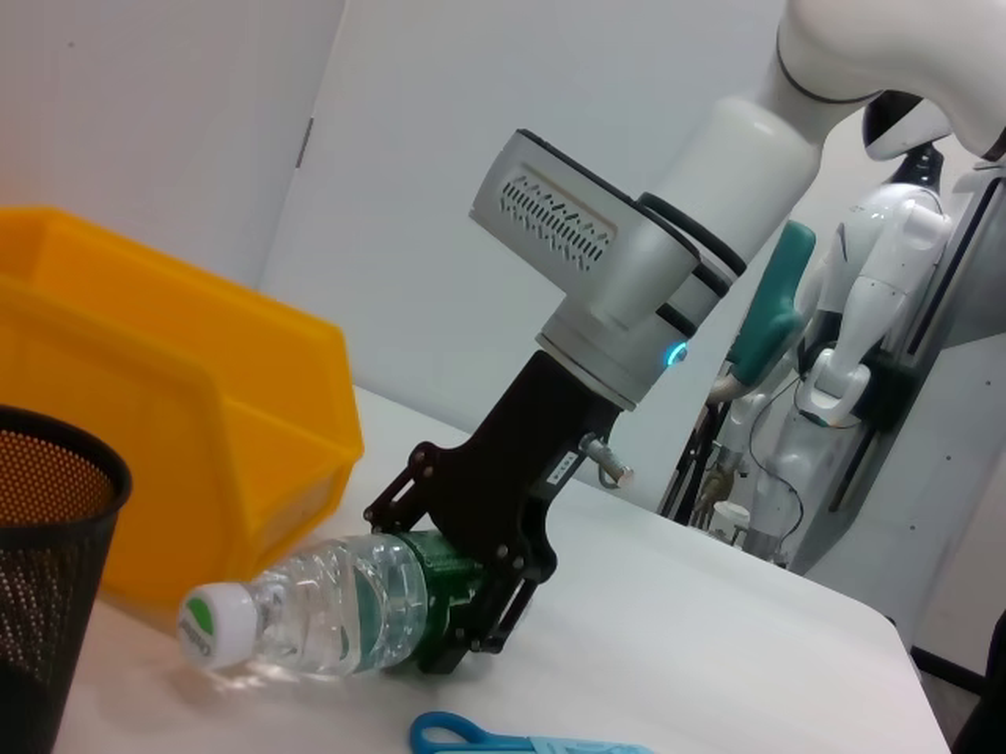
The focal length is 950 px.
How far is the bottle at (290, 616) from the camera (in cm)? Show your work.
Real size ≈ 14.0 cm
Opposite edges: (180, 637), (479, 581)
Size in pixels = sqrt((479 - 180)^2 + (637 - 581)^2) = 304 px
Depth = focal length * real size / size in pixels = 950 * 14.0 / 304 = 43.8 cm
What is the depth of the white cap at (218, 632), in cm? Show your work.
Real size ≈ 3.2 cm
Opposite edges: (218, 583), (218, 668)
Size in pixels = 668 - 583 = 85 px
Depth = focal length * real size / size in pixels = 950 * 3.2 / 85 = 35.8 cm
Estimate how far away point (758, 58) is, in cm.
73.9
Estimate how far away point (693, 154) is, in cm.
43.1
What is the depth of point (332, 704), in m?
0.411
